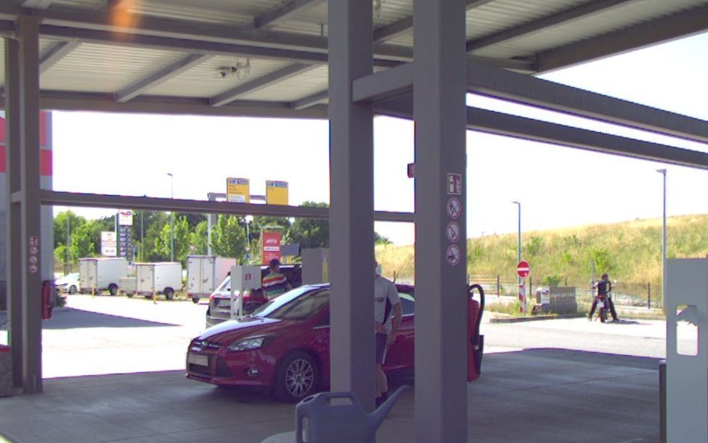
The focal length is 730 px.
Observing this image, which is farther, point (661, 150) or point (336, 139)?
point (661, 150)

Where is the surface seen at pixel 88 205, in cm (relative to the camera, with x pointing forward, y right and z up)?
(1038, -386, 22)

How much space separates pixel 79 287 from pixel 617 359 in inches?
1567

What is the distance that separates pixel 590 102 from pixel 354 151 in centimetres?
150

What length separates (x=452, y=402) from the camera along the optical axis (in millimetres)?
9027

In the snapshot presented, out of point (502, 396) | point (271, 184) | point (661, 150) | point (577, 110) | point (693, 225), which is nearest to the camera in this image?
point (577, 110)

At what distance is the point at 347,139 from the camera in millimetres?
4282

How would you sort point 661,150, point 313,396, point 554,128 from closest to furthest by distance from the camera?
1. point 554,128
2. point 661,150
3. point 313,396

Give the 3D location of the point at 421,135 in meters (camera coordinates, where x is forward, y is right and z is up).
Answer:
(3.84, 0.33, 0.42)

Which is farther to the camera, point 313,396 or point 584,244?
point 584,244

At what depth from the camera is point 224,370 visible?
28.0ft

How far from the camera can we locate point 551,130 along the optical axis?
556 cm

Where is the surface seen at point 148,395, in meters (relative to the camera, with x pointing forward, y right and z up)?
(8.87, -2.58, -2.10)

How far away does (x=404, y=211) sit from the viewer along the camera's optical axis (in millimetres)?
13499

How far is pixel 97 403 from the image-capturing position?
827cm

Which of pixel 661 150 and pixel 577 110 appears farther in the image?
pixel 661 150

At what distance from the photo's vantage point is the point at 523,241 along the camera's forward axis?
2580 inches

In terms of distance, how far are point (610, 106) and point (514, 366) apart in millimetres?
8618

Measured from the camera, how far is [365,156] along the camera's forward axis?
171 inches

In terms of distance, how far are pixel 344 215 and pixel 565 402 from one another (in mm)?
6006

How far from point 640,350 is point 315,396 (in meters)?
9.66

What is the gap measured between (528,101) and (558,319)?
2252 centimetres

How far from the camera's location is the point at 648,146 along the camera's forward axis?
654 centimetres
